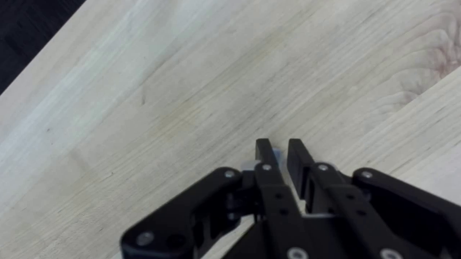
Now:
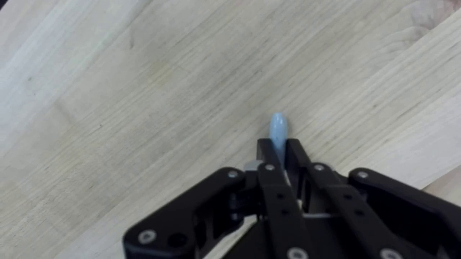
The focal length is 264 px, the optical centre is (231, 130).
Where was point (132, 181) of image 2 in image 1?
hidden
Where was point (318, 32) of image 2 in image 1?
[315, 94]
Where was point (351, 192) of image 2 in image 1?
on the gripper
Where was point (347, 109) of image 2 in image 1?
[343, 164]
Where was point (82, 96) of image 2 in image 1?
[96, 146]
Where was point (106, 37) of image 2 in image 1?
[120, 94]
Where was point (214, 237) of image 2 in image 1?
on the gripper
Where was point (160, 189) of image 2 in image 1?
hidden
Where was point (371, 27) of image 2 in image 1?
[364, 91]
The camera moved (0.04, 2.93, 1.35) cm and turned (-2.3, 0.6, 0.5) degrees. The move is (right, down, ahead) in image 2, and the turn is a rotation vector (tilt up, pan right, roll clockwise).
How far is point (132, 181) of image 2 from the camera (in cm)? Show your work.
Match in image 1: hidden, so can't triangulate
Depth by eye ≈ 20.1 cm
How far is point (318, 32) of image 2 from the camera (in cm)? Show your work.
Match in image 1: (315, 94)
Lens distortion: small
Without the rotation = (315, 94) rotated by (2.3, -0.6, -0.5) degrees = (312, 83)
Shift in y = 83 − 32 = 51 px
Pixels from centre = 83 − 130 = -47 px
Depth = (focal length × move down − pixels from centre × move ahead) / shift = (264 × 2.93 − (-47) × 1.35) / 51 = (773.52 − (-63.45)) / 51 = 836.97 / 51 = 16.4 cm
